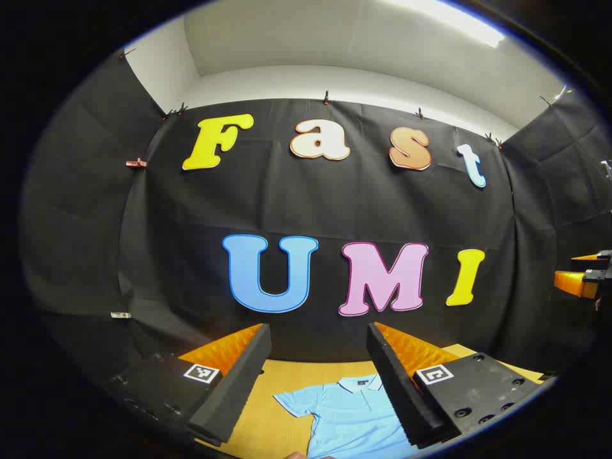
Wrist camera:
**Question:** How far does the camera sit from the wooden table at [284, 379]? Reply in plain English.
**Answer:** In camera coordinates, the wooden table at [284, 379] has a depth of 0.589 metres.

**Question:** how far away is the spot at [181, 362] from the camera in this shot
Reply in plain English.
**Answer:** The camera sees the spot at [181, 362] at a depth of 0.067 metres.

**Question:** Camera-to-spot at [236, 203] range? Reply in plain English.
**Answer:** Measured from the camera, the spot at [236, 203] is 0.706 metres away.

